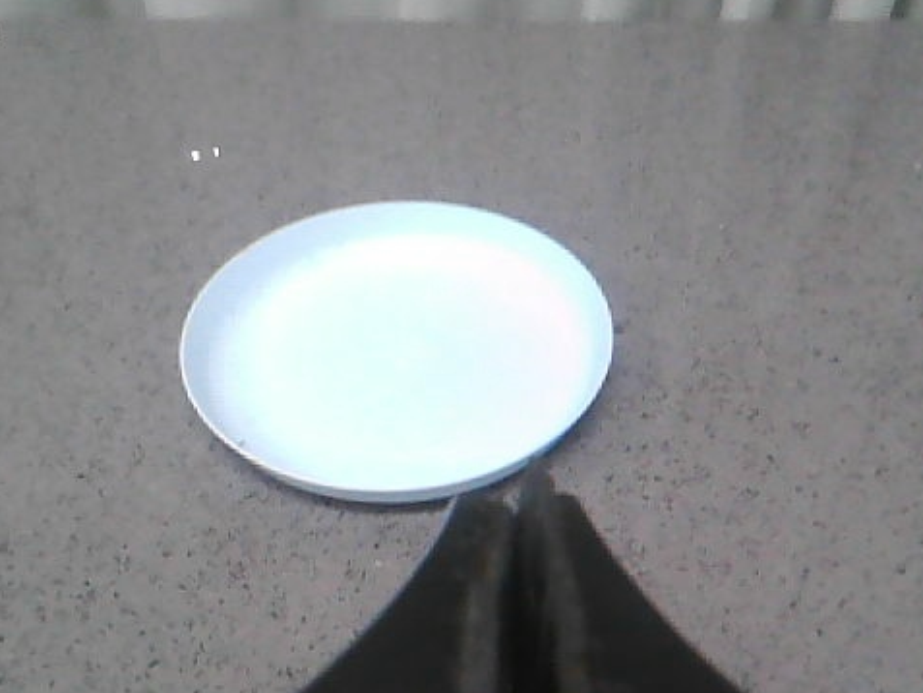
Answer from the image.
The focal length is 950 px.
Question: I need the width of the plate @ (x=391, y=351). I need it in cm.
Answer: 18.0 cm, roughly.

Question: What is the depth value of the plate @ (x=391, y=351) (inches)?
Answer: Close to 16.8 in.

